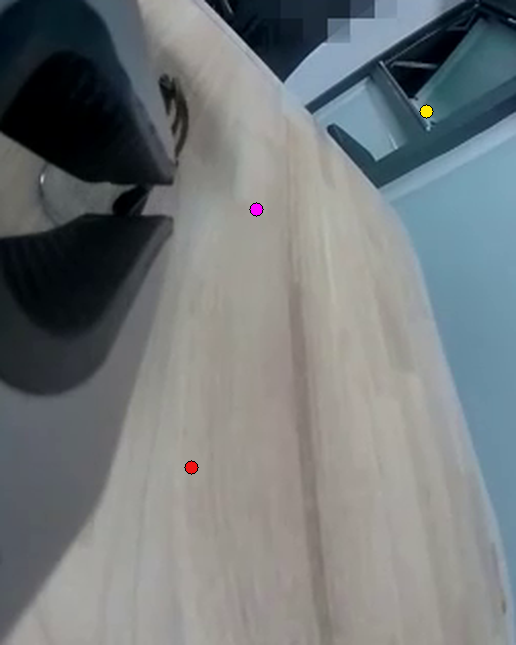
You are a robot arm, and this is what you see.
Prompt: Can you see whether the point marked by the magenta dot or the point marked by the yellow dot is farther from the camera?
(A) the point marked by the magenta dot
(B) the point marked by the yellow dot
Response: (B)

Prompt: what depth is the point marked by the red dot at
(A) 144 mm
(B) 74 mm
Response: (A)

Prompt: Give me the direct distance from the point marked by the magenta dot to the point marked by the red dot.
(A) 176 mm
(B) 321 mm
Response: (A)

